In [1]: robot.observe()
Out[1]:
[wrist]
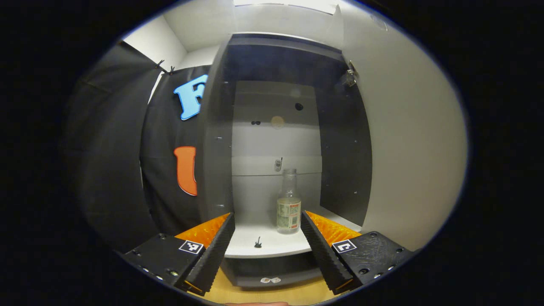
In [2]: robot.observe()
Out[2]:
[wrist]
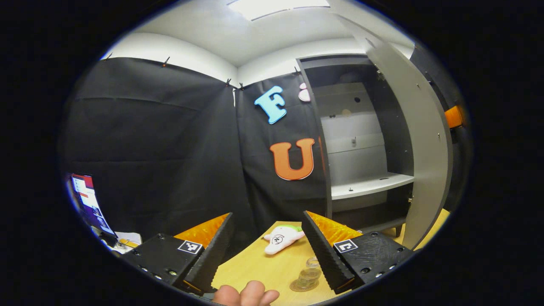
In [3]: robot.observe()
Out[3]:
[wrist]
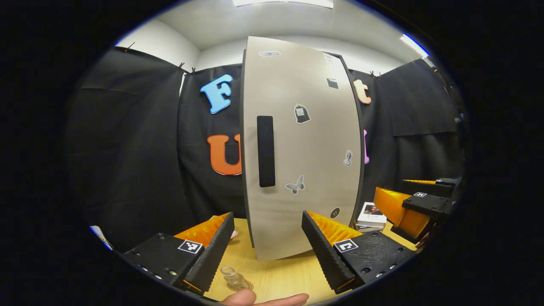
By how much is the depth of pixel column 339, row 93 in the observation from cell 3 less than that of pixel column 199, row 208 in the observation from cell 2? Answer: 32 cm
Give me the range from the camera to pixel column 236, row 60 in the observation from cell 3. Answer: 100 cm
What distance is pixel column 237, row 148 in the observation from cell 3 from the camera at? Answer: 78 cm
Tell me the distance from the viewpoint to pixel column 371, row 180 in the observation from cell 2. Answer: 52 cm
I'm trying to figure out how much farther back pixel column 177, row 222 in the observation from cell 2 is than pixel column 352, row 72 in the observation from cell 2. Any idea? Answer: 9 cm
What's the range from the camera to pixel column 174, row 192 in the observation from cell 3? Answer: 71 cm
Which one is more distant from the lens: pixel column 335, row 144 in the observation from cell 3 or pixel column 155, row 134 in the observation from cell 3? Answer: pixel column 155, row 134 in the observation from cell 3
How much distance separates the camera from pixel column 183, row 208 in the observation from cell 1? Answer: 54 cm
